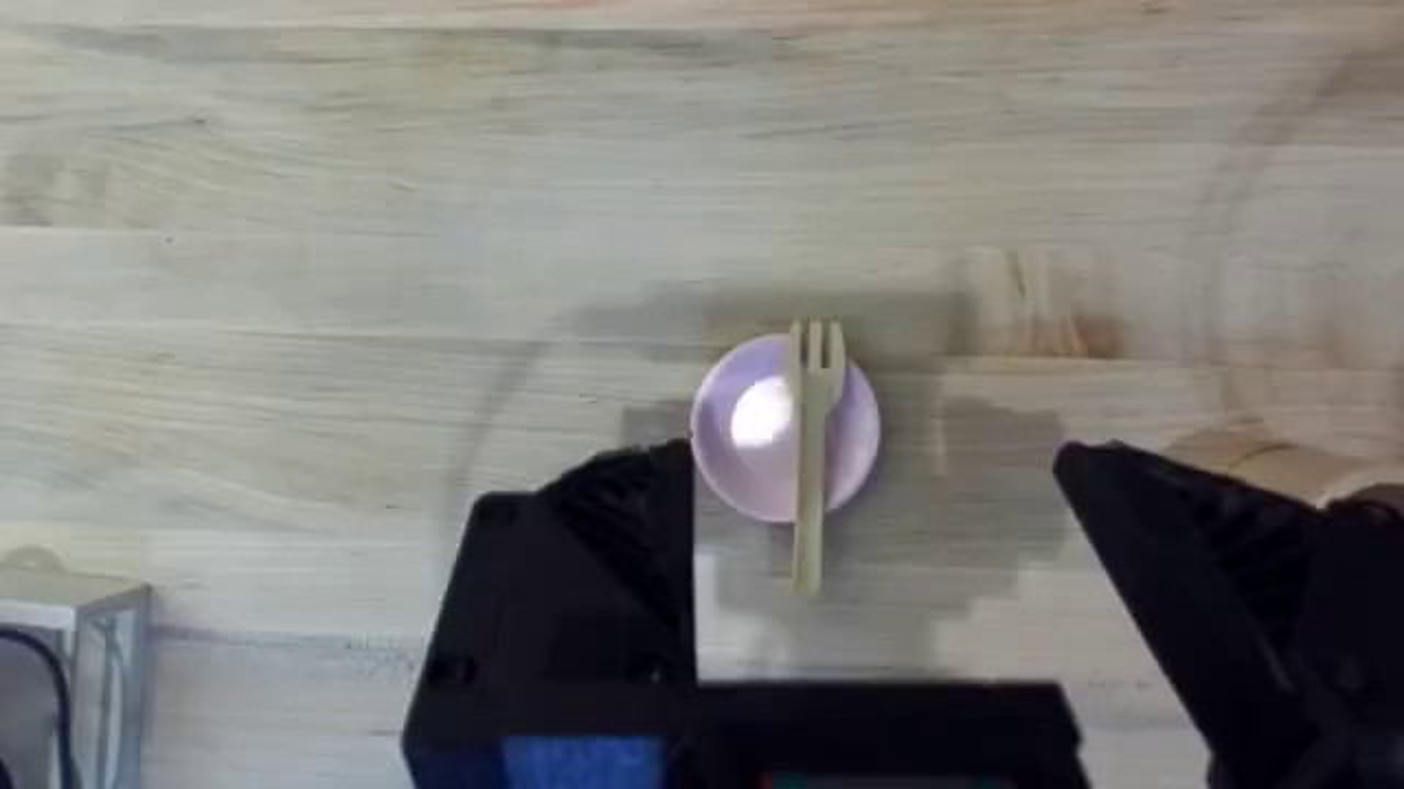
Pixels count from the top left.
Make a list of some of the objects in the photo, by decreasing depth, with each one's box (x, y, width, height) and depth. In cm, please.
1. pink bowl: [691, 333, 191, 189]; 34.5 cm
2. wooden fork: [785, 320, 62, 276]; 33.1 cm

